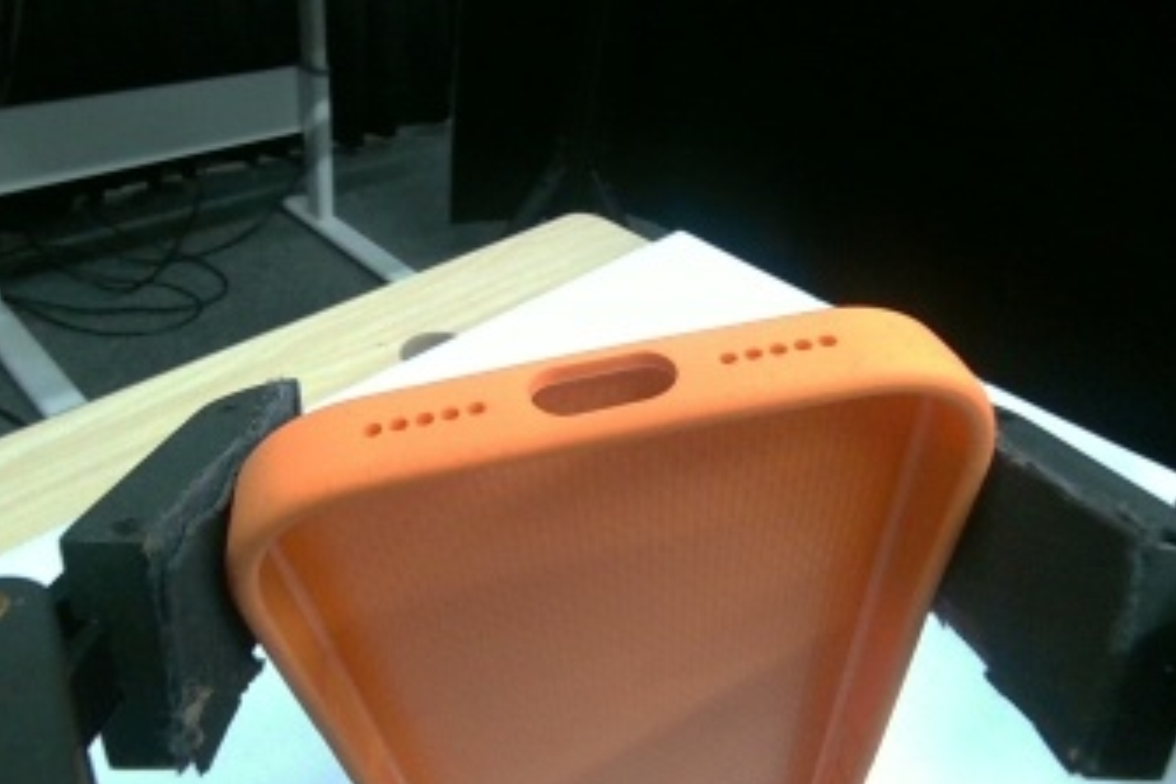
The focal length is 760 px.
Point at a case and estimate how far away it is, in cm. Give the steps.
Pixel: (614, 554)
Edge pixels: (229, 552), (950, 552)
Apparent span = 950 - 229 = 721 px
Actual span ≈ 7.6 cm
Distance from the camera = focal length * actual span / apparent span = 760 * 7.6 / 721 = 8.0 cm
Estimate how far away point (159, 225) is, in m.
1.802
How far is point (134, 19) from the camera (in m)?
1.566
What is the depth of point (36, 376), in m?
1.317
